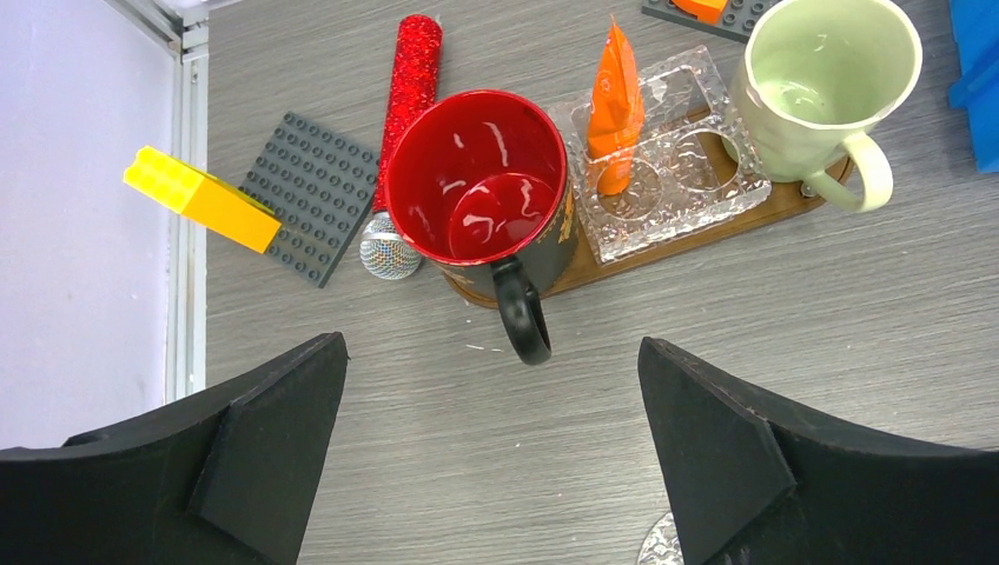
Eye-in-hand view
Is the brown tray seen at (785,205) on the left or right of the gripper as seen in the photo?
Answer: right
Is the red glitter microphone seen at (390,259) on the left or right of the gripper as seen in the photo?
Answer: left
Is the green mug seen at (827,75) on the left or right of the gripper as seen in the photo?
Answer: right
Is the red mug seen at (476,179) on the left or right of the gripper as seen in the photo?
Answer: left
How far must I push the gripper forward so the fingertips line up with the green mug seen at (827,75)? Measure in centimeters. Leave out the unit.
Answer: 23.8
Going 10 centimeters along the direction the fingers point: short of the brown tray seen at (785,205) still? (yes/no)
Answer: Yes
